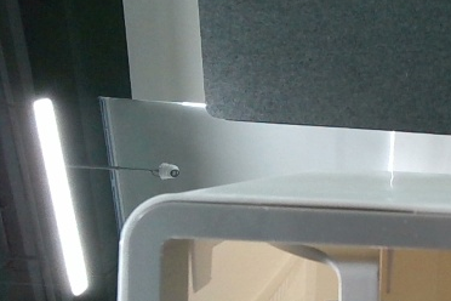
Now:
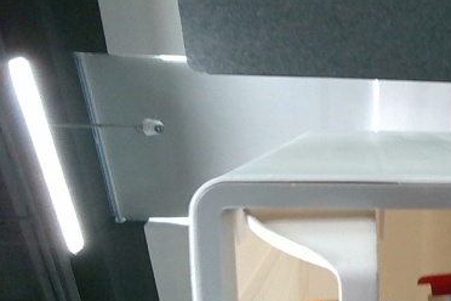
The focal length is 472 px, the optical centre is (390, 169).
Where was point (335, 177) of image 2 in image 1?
[324, 199]
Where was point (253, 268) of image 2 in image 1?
out of view
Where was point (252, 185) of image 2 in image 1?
[207, 204]
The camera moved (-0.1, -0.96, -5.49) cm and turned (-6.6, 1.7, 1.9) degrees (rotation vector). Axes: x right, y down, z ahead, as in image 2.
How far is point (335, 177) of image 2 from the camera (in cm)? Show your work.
Same point in image 1: (324, 199)
Lens distortion: small
Without the rotation = (324, 199) rotated by (6.6, -1.7, -1.9) degrees = (310, 147)
Shift in y = 147 − 177 = -30 px
Pixels from centre = 147 − 169 = -22 px
Depth = (focal length × move down − pixels from centre × move ahead) / shift = (472 × (-0.96) − (-22) × (-5.49)) / (-30) = (-453.12 − 120.78) / (-30) = -573.9 / (-30) = 19.1 cm
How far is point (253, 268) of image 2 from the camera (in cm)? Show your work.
Same point in image 1: out of view, so can't triangulate
Estimated depth ≈ 24.1 cm
